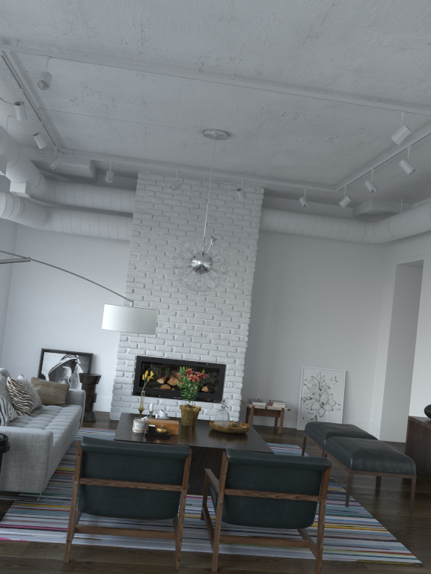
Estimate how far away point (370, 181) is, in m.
6.811
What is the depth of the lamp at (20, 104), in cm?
544.6
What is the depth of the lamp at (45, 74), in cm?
462.4
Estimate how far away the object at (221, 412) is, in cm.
624.8
